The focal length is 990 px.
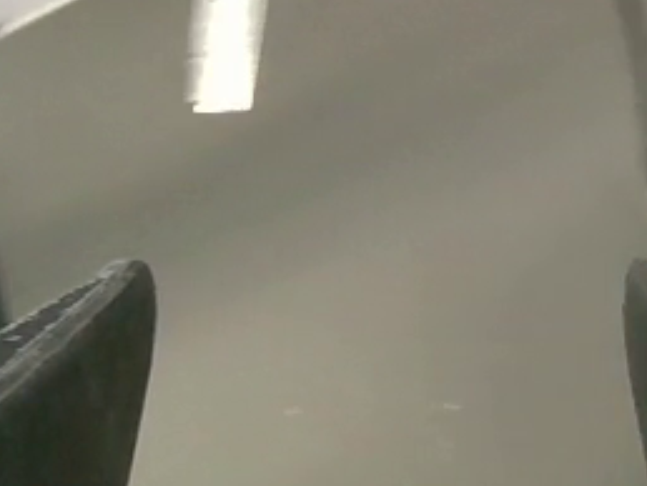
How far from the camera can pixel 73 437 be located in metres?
0.119

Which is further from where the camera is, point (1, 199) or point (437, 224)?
point (1, 199)

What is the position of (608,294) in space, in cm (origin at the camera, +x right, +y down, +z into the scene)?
(16.5, 3.0, 56.2)

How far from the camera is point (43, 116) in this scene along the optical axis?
74.5cm

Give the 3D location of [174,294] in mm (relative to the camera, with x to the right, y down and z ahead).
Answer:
(-94, 31, 643)

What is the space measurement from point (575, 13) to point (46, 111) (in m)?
0.395

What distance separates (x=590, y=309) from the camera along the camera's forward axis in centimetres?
56.1

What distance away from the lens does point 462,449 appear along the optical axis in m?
0.546

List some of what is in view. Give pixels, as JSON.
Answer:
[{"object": "plug", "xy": [226, 36]}]

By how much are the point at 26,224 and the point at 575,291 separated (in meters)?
0.378

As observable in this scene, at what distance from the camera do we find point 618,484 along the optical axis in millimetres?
515

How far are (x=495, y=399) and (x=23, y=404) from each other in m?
0.474

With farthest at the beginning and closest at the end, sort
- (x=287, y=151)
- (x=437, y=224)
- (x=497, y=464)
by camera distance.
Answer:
(x=287, y=151) > (x=437, y=224) > (x=497, y=464)

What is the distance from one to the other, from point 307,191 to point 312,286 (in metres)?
0.070

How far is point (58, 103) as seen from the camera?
2.455 ft

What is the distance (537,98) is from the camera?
0.634 metres

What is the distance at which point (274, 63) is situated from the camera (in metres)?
0.710

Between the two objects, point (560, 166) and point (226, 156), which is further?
point (226, 156)
